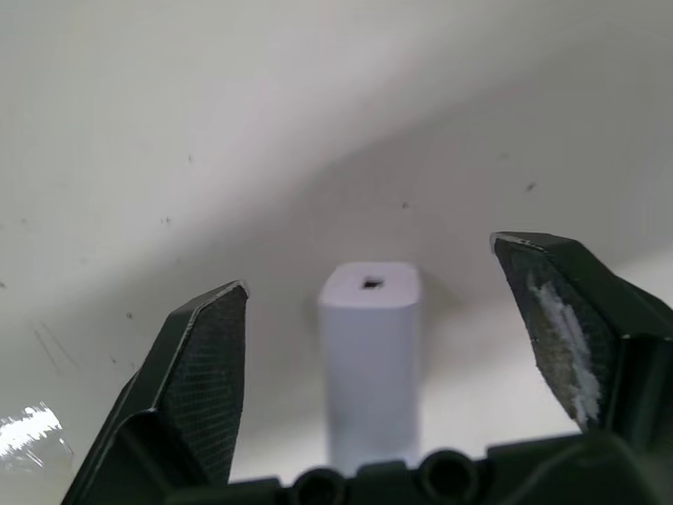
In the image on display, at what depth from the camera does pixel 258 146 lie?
0.115 m

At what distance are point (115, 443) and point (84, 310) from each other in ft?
0.315

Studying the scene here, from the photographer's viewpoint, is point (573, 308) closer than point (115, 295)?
Yes

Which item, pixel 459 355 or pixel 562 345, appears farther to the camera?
pixel 459 355

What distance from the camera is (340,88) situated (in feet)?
0.355

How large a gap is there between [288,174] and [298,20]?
39 mm

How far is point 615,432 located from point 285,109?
10.0 cm

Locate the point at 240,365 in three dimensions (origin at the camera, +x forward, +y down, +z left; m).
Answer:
(0.096, 0.026, 0.021)

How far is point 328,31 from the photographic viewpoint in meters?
0.104

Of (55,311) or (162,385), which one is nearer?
(162,385)

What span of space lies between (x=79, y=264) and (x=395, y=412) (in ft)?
0.363

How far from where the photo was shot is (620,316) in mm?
62

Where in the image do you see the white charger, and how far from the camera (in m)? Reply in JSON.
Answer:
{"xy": [370, 358], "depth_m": 0.091}

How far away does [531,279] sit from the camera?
0.084 m

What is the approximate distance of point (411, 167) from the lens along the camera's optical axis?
111 mm

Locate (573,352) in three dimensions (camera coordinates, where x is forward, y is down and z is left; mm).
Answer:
(71, 18, -42)

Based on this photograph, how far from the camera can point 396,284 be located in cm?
10.0

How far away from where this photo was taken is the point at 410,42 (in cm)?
10.3
